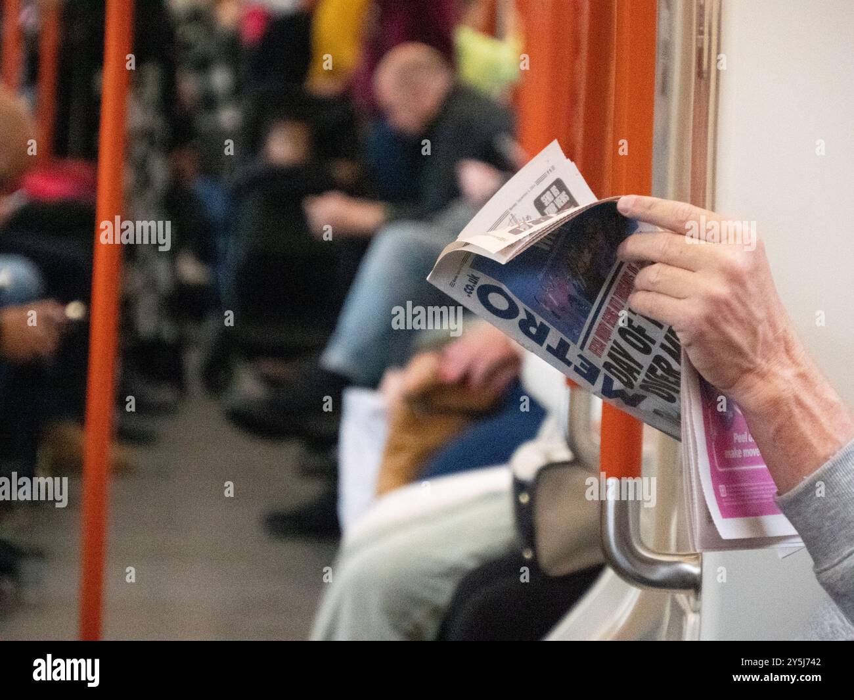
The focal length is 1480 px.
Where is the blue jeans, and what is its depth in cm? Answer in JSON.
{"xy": [387, 292], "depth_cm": 335.4}
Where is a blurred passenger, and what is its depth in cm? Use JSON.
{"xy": [398, 238], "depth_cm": 333.6}
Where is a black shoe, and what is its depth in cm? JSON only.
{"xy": [293, 409], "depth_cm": 382.9}
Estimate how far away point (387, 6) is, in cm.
390.3
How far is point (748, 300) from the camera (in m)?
1.855
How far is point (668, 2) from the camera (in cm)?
193.1
